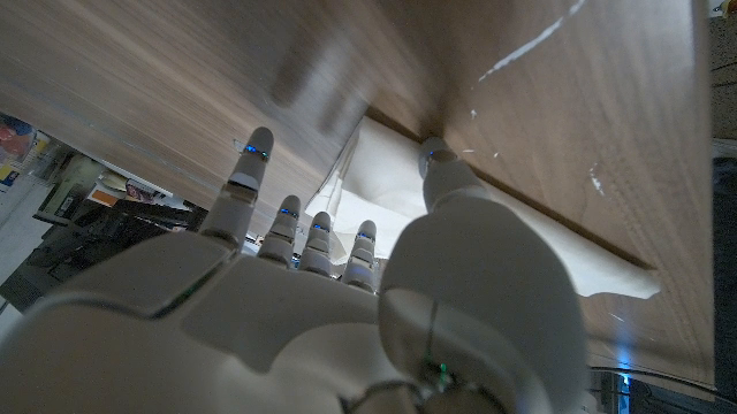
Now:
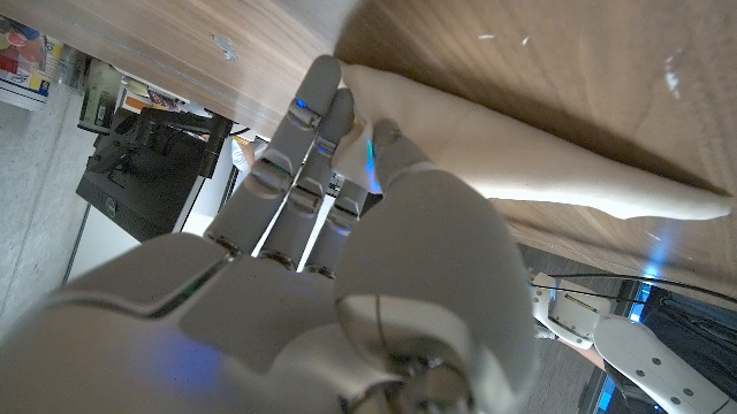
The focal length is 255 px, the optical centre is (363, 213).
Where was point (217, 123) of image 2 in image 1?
[196, 216]
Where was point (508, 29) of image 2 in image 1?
[483, 147]
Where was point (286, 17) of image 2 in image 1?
[310, 131]
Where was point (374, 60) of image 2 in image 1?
hidden
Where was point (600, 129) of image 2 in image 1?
[556, 217]
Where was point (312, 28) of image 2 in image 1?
[330, 139]
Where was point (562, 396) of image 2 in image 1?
out of view
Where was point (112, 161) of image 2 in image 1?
[62, 254]
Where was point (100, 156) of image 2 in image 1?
[50, 249]
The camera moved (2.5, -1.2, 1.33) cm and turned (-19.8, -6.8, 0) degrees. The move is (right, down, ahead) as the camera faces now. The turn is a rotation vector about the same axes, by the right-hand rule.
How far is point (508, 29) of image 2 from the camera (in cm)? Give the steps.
Match in image 1: (483, 147)
Lens distortion: small, but non-square pixels can throw off triangulation
Estimated depth ≈ 9.5 cm
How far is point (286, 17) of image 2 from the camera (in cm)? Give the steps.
Match in image 1: (310, 131)
Lens distortion: small, but non-square pixels can throw off triangulation
Estimated depth ≈ 14.0 cm
